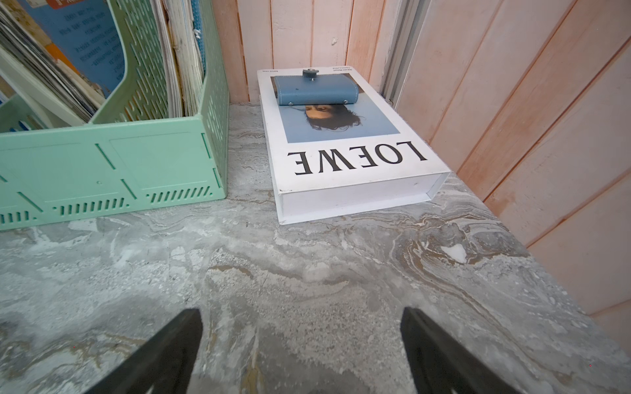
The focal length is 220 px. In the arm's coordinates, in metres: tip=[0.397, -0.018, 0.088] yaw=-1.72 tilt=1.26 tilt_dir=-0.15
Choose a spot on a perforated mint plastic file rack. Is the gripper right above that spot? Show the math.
Perforated mint plastic file rack: pixel (102, 171)
Spot straight below the gripper: (303, 361)
Gap right in the image ~ -0.174 m
Gap up in the image ~ 0.113 m
Image right, in the arm's axes = (cos(yaw), sin(yaw)) = (cos(-1.72), sin(-1.72)) = (-0.149, -0.989)
Image up, in the arm's axes = (-sin(yaw), cos(yaw)) = (0.989, -0.149)
Move = gap right * image right + gap up * image up = -0.174 * (-0.149, -0.989) + 0.113 * (0.989, -0.149) = (0.138, 0.155) m
Goal = tip + move = (0.397, -0.018) + (0.138, 0.155) = (0.535, 0.137) m
Distance to move = sqrt(0.138**2 + 0.155**2) = 0.208 m
Lined up (within 0.02 m)? 0.208 >= 0.02, so no
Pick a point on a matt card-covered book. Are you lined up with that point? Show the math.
Matt card-covered book: pixel (340, 160)
Spot straight below the gripper: (303, 361)
Gap right in the image ~ 0.037 m
Gap up in the image ~ 0.151 m
Image right, in the arm's axes = (cos(yaw), sin(yaw)) = (cos(-1.72), sin(-1.72)) = (-0.149, -0.989)
Image up, in the arm's axes = (-sin(yaw), cos(yaw)) = (0.989, -0.149)
Move = gap right * image right + gap up * image up = 0.037 * (-0.149, -0.989) + 0.151 * (0.989, -0.149) = (0.144, -0.059) m
Goal = tip + move = (0.397, -0.018) + (0.144, -0.059) = (0.541, -0.077) m
Distance to move = sqrt(0.144**2 + (-0.059)**2) = 0.156 m
Lined up (within 0.02 m)? 0.156 >= 0.02, so no
